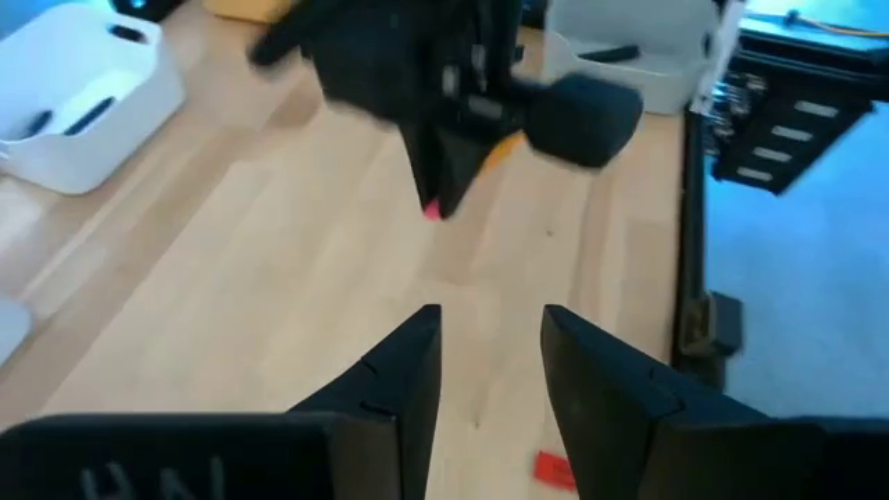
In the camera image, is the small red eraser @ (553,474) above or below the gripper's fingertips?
below

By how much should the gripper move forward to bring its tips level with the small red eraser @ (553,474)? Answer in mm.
160 millimetres

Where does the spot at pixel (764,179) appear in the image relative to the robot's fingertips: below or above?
above

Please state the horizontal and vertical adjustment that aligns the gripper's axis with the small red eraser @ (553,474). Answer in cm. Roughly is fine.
right by 7 centimetres; down by 21 centimetres

